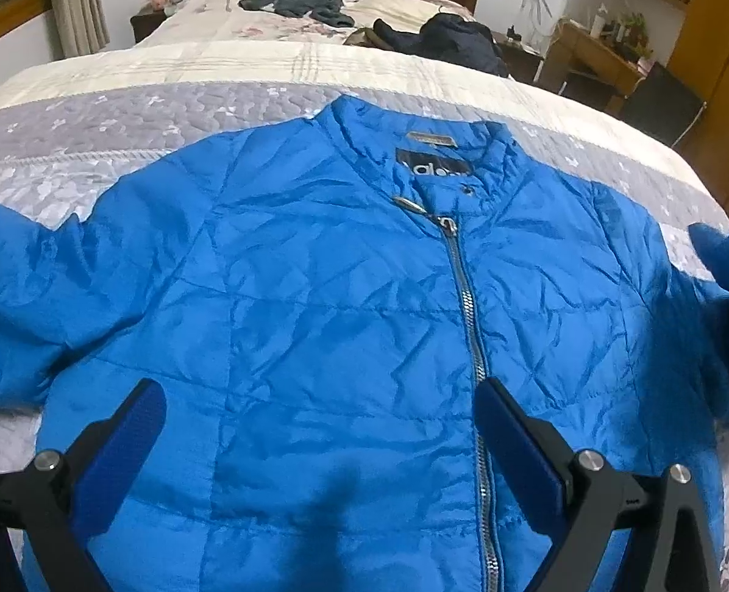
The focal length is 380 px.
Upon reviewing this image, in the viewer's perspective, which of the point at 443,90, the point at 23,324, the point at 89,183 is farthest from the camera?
the point at 443,90

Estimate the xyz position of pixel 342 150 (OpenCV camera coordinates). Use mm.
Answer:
(-16, -113, 276)

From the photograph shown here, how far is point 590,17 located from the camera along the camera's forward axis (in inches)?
71.87

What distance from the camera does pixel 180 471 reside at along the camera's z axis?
0.447 ft

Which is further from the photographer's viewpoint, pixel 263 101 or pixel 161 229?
pixel 263 101

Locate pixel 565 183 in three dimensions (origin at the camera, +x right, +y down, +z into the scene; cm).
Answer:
(19.4, -10.3, 30.8)

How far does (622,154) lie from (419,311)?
48.9 cm

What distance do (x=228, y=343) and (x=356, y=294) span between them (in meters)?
0.077

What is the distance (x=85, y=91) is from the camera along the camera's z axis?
1.099ft

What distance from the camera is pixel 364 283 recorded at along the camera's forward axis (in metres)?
0.219

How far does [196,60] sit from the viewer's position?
0.405 m

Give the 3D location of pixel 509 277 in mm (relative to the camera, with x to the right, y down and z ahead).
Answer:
(98, -12, 240)

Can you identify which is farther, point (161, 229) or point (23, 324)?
point (161, 229)

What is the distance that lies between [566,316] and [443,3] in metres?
2.415

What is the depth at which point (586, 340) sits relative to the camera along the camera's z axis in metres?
0.220

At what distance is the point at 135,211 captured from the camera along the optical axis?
20.8 centimetres

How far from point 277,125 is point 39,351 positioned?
0.776 feet

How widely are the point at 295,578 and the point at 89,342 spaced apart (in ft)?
0.470

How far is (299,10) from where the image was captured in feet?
4.979

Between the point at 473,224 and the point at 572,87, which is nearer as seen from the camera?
the point at 473,224

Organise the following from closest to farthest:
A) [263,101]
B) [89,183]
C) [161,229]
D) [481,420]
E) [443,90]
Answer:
[481,420] < [161,229] < [89,183] < [263,101] < [443,90]

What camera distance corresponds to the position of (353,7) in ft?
5.414

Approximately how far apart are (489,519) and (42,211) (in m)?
0.375
